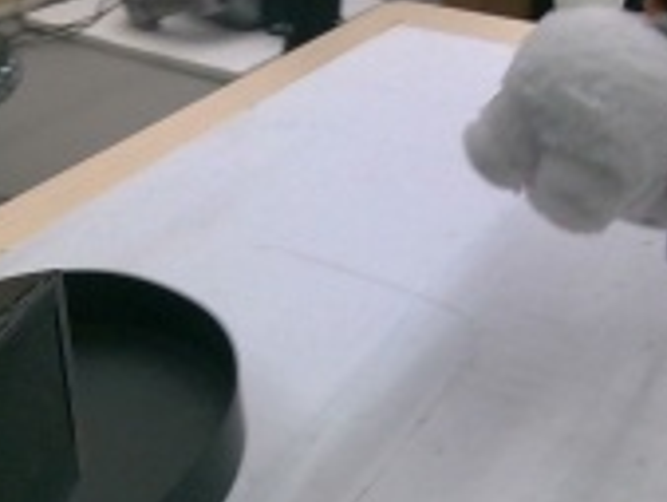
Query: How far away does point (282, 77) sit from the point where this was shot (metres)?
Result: Depth: 0.680 m.
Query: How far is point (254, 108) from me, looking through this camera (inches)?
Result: The camera is 22.9 in from point (254, 108).
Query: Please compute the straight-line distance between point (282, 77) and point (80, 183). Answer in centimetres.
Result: Somewhere around 20.3 cm.
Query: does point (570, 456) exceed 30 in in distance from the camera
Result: No
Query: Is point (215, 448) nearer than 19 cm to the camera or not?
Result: No
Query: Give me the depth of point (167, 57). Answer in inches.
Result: It's 92.4 in away.
